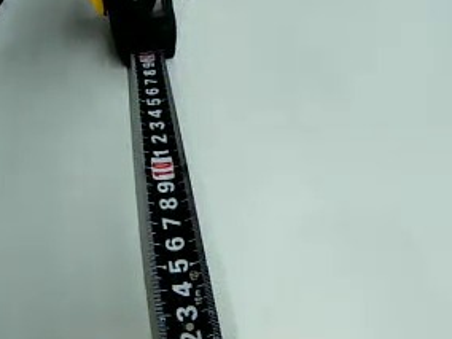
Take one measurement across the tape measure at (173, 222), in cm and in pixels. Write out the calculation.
Actual span ≈ 2.4 cm
Edge pixels: (143, 229), (196, 218)
Apparent span = √((196 − 143)² + (229 − 218)²) = 54 px
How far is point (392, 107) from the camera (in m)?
0.187
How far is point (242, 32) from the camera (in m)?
0.229
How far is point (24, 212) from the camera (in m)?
0.165
